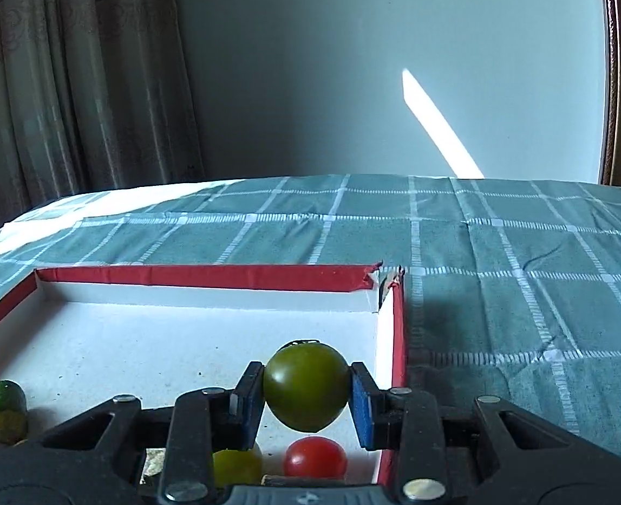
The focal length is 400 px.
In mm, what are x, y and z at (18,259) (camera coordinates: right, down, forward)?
(-381, 3, 430)

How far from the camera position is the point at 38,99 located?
748 mm

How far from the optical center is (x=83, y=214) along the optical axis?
0.571 metres

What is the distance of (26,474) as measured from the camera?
0.048 metres

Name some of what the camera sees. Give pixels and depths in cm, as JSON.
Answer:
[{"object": "green tomato", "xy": [306, 387], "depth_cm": 11.7}, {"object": "red cherry tomato", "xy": [314, 459], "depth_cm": 15.4}]

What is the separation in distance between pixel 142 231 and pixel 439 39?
819 millimetres

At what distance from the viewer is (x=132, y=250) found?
414 mm

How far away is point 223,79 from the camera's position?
1170 mm

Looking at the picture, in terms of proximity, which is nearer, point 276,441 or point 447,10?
point 276,441

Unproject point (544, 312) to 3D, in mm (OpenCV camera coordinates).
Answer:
(169, 41, 256)

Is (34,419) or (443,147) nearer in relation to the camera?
(34,419)

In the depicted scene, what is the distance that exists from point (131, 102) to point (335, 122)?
0.614 metres

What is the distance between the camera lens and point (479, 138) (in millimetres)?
921

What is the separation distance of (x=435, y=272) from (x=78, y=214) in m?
0.539

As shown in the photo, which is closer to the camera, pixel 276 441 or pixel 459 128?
pixel 276 441

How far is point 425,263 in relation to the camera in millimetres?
335

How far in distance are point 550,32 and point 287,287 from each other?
0.889m

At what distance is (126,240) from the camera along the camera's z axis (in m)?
0.444
